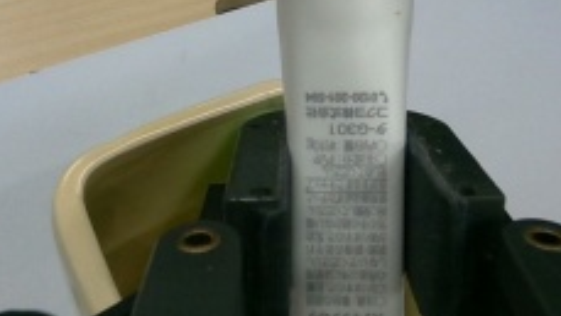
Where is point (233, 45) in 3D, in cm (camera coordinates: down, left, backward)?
(-6.8, 2.8, -31.9)

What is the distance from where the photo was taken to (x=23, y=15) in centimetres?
32.9

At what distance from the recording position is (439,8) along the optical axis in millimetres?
377

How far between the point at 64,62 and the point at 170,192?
199 millimetres

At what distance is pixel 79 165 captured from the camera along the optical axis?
0.13 metres

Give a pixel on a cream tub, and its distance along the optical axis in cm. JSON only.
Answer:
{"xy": [133, 192], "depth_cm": 14.3}

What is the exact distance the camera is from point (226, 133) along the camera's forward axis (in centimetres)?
15.1

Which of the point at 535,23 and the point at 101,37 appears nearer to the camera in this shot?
the point at 101,37

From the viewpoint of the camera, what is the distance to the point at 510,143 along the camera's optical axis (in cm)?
31.2

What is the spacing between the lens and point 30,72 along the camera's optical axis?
0.28m

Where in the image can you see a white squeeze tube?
(346, 106)

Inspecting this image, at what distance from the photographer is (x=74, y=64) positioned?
0.29m

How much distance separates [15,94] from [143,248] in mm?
154

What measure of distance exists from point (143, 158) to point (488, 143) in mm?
233

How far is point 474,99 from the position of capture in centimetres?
32.9

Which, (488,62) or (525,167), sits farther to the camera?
(488,62)

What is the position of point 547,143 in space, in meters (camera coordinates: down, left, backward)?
(-0.009, -0.162, -0.317)

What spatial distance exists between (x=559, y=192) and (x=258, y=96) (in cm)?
22.4

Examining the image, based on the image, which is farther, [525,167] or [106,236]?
[525,167]
